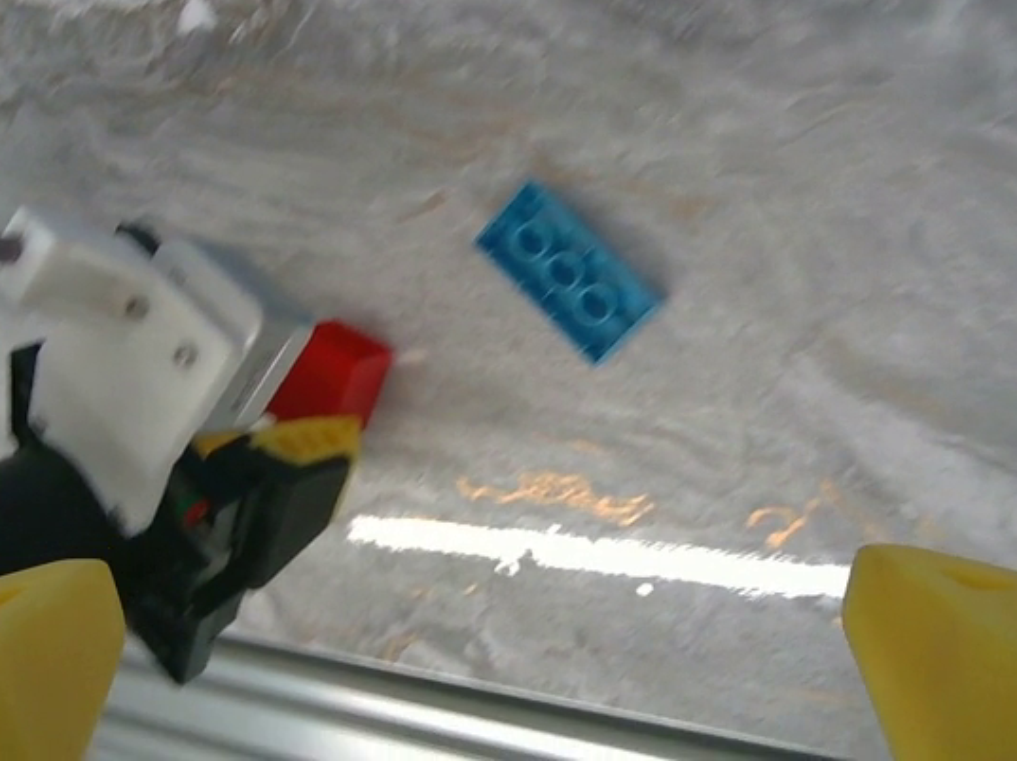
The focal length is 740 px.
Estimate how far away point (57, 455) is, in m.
0.200
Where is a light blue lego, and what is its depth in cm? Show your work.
Pixel: (540, 245)
Opposite edges: (504, 208), (630, 334)
Span in the image = √((630 - 504)² + (334 - 208)²) = 178 px
True span ≈ 6.3 cm
Distance from the camera = focal length × true span / span in the image = 740 × 6.3 / 178 = 26.2 cm
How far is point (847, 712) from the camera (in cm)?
25.1
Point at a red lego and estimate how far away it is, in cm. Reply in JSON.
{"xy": [339, 373], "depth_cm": 28.6}
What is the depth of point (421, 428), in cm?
30.7
